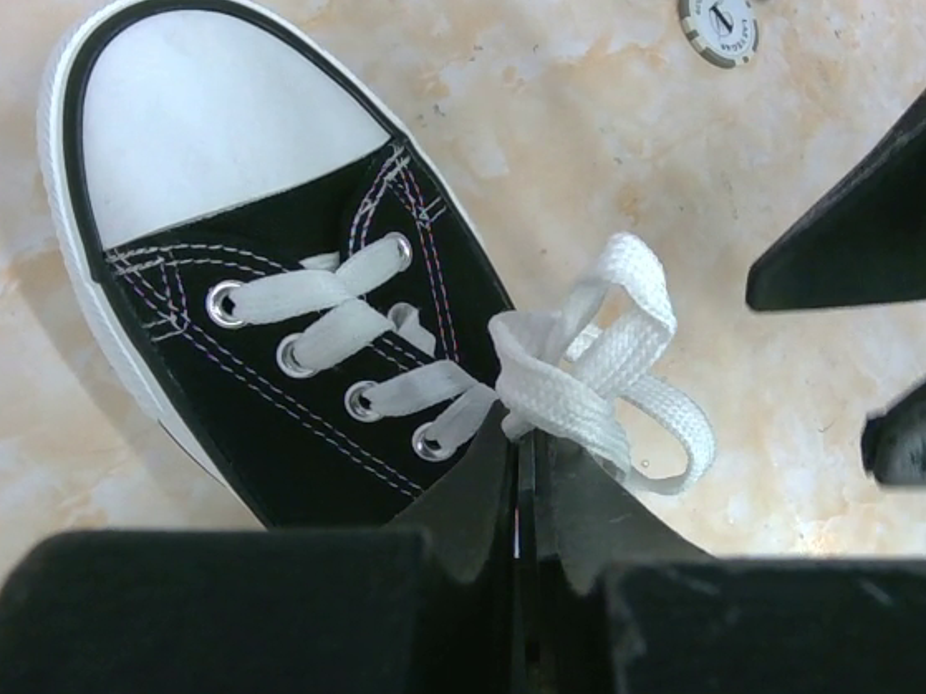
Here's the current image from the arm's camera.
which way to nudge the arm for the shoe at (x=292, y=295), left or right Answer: left
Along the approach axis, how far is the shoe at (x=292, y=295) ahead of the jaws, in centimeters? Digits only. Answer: 1.6
